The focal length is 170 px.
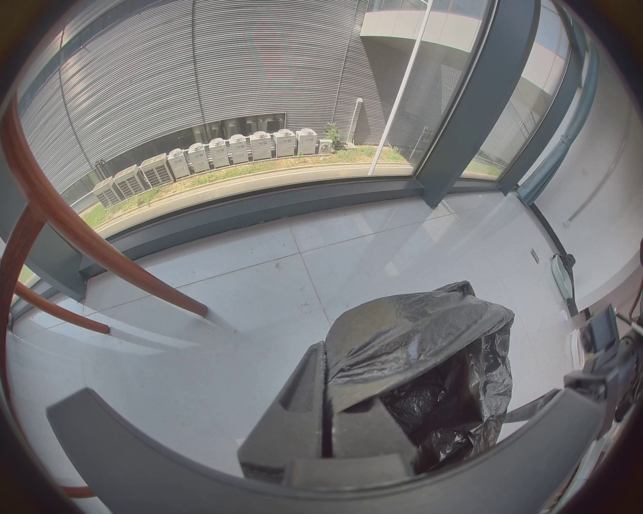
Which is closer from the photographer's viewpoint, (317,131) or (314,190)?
(317,131)

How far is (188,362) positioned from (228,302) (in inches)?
6.87

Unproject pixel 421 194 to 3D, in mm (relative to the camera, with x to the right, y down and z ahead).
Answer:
(483, -302, 741)

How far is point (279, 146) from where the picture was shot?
0.45 meters

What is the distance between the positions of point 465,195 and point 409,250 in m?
0.81

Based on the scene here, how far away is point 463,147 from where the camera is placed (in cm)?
47.7

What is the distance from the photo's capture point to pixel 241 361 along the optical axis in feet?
1.06

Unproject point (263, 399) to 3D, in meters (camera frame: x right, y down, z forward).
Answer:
(-0.120, 0.297, 0.292)

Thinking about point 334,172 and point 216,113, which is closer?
point 216,113

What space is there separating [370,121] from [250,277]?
59.8 centimetres

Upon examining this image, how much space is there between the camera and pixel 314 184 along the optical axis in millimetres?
581

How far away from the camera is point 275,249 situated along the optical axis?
483mm

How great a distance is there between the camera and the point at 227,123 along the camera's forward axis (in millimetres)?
335

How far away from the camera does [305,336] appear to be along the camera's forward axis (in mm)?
378

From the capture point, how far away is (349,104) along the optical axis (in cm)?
39.9

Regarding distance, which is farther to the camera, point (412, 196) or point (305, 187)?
point (412, 196)

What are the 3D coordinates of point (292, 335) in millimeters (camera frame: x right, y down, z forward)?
(-64, 178, 373)

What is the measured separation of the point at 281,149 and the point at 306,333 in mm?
507

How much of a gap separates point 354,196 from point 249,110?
0.42 metres

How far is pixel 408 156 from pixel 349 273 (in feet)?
1.89

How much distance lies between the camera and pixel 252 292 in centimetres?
41.0

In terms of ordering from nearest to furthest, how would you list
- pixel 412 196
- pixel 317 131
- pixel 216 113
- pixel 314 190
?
pixel 216 113, pixel 317 131, pixel 314 190, pixel 412 196

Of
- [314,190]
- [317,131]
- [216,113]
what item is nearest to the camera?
[216,113]
